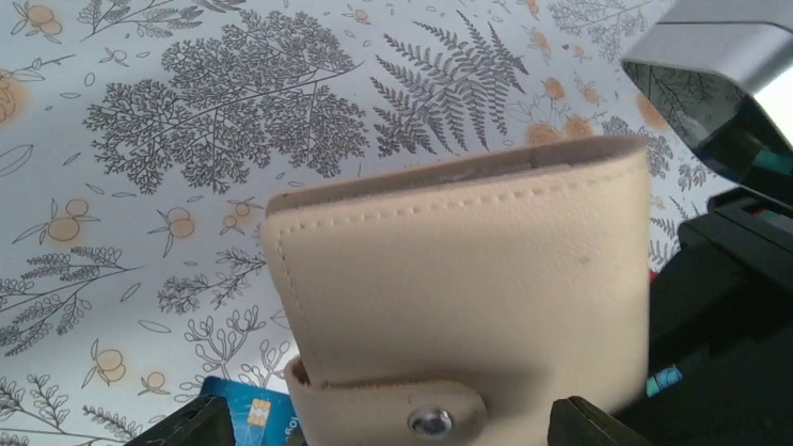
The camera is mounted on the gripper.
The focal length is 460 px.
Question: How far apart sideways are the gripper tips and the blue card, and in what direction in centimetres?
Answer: 5.8 to the left

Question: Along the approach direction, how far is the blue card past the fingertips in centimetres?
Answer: 8.7

